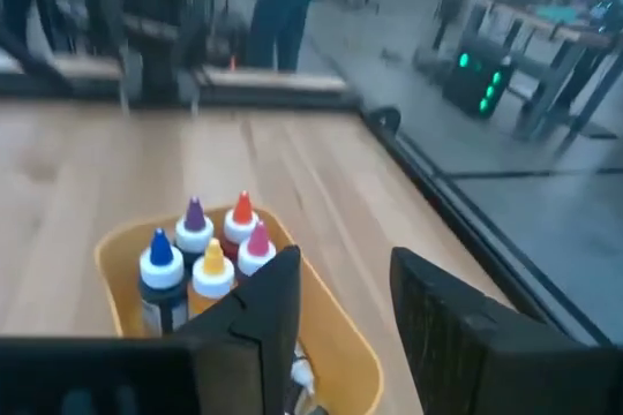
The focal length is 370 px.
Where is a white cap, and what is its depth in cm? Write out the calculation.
Position in the image: (159, 276)
Endpoints: (140, 269), (182, 267)
Span in pixels = sqrt((182 - 140)^2 + (269 - 267)^2) = 42 px
True span: about 2.6 cm
Depth = focal length * true span / span in pixels = 370 * 2.6 / 42 = 22.9 cm
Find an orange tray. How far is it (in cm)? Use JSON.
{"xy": [342, 356], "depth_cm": 26.4}
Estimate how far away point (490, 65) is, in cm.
321.9
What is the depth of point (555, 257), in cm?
201.4
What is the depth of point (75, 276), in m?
0.33
